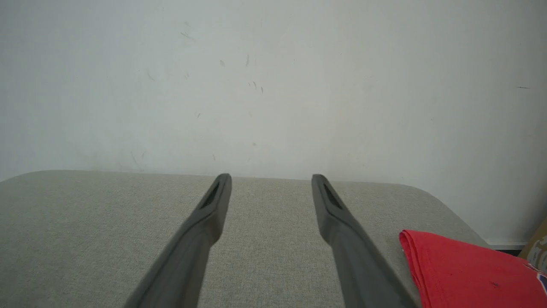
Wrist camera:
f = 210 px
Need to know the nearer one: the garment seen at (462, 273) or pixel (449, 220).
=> The garment seen at (462, 273).
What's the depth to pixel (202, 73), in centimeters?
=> 54.1 cm.
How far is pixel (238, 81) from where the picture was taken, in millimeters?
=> 541 mm.
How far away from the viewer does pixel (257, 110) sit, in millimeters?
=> 568 mm.
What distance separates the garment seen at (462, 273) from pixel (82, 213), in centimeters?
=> 57.6 cm.
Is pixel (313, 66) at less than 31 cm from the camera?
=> No.
